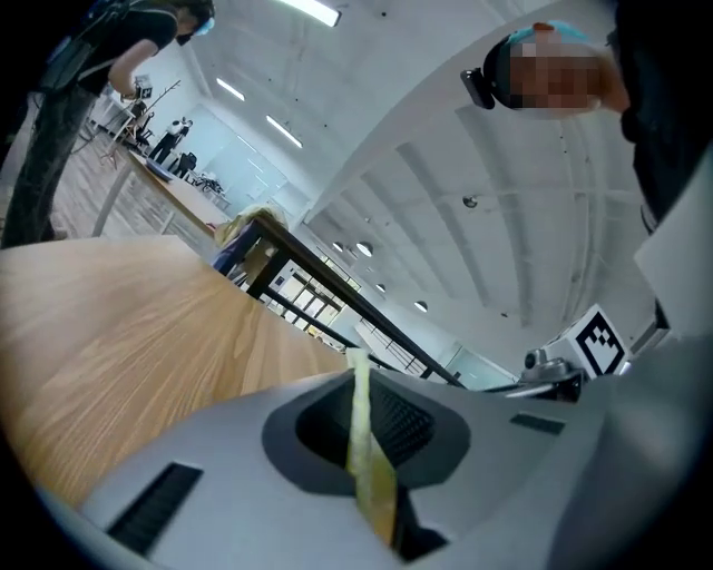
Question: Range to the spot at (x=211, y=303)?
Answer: From the lens, the spot at (x=211, y=303) is about 1.0 feet away.

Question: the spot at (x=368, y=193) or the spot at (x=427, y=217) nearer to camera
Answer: Between the spot at (x=368, y=193) and the spot at (x=427, y=217), the one that comes first in depth is the spot at (x=427, y=217).

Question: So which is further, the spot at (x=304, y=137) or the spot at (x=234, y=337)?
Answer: Given the spot at (x=304, y=137) and the spot at (x=234, y=337), the farther one from the lens is the spot at (x=304, y=137).

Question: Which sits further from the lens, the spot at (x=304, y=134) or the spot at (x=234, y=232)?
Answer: Comparing the spot at (x=234, y=232) with the spot at (x=304, y=134), the object at greater depth is the spot at (x=304, y=134).

